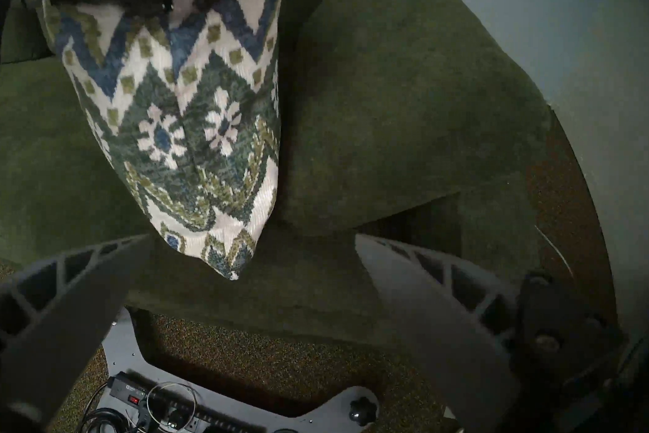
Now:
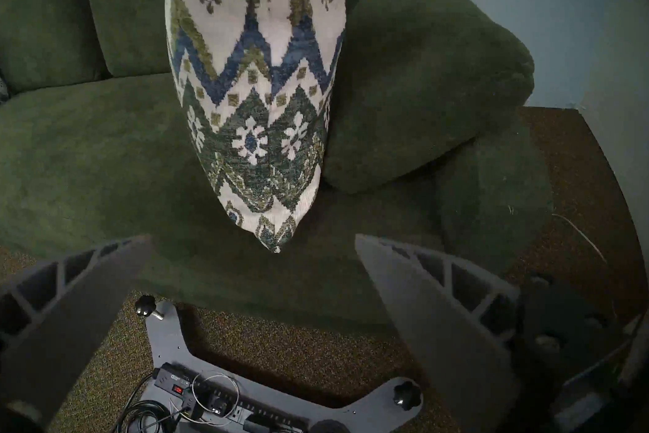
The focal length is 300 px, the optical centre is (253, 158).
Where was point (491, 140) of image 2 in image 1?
[478, 192]
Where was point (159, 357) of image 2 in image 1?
[113, 364]
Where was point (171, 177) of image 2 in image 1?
[109, 196]
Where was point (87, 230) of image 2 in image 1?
[20, 251]
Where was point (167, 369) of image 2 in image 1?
[122, 379]
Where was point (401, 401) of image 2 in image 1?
[357, 414]
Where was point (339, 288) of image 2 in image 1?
[296, 327]
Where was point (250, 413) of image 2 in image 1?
[207, 425]
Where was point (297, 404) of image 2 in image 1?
[254, 413]
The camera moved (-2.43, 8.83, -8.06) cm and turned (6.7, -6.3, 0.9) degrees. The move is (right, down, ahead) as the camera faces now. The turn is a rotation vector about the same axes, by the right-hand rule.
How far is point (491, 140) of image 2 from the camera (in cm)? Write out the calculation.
In image 1: (478, 192)
Lens distortion: too large to triangulate
Depth ≈ 34.4 cm
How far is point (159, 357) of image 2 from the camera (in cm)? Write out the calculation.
In image 1: (113, 364)
Lens distortion: too large to triangulate
Depth ≈ 75.1 cm
